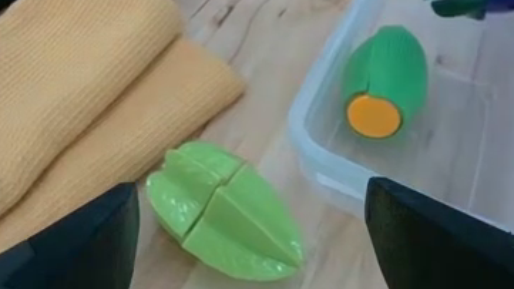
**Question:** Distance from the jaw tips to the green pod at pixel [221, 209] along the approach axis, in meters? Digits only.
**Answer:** 0.08

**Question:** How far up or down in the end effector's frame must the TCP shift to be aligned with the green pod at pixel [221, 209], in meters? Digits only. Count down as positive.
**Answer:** 0.05

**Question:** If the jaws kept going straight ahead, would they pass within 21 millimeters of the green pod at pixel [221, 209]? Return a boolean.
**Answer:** False

